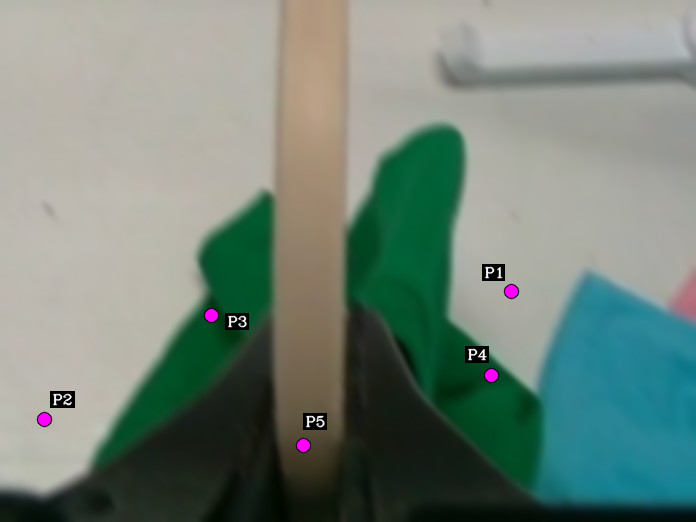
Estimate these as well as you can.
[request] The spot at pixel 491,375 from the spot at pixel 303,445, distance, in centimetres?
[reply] approximately 38.8 cm
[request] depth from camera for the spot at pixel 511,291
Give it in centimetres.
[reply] approximately 53.5 cm
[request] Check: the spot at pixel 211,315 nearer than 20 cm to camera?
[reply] no
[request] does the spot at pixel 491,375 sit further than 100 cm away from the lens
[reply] no
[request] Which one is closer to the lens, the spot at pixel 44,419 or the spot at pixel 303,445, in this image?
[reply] the spot at pixel 303,445
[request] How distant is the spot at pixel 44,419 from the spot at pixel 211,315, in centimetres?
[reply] approximately 9.8 cm
